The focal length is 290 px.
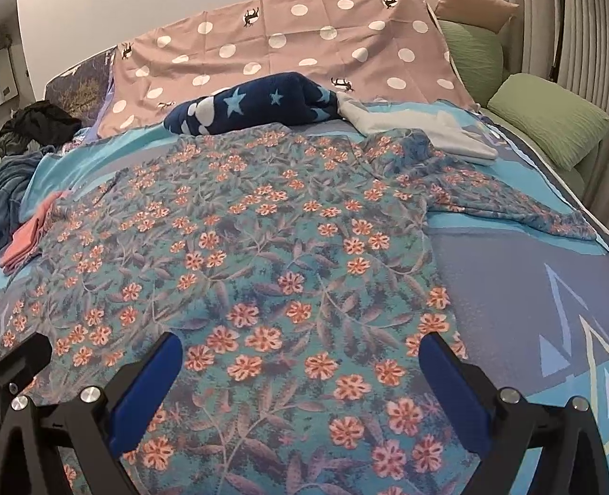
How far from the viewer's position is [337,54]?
2.988ft

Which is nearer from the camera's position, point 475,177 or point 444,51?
point 475,177

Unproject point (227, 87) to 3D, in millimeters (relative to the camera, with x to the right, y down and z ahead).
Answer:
(-260, -552, 870)

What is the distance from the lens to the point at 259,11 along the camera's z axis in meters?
0.916

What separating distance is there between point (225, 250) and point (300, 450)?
0.175 m

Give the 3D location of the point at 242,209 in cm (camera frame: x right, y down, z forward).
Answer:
(-6.2, -3.9, 28.6)

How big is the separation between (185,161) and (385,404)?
0.404 metres

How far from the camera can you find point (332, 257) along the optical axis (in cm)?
22.9

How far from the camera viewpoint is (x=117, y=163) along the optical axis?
0.521 m

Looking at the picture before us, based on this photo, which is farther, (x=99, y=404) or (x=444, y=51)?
(x=444, y=51)

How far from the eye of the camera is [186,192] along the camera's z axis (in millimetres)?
331

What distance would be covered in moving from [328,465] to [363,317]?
9.8 cm

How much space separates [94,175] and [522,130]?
1311 millimetres

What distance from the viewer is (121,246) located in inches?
10.32

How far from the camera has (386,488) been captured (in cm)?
9.7

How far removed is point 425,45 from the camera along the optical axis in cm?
89.7

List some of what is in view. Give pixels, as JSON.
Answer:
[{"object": "white cloth", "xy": [418, 126]}]

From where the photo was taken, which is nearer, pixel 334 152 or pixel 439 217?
pixel 439 217
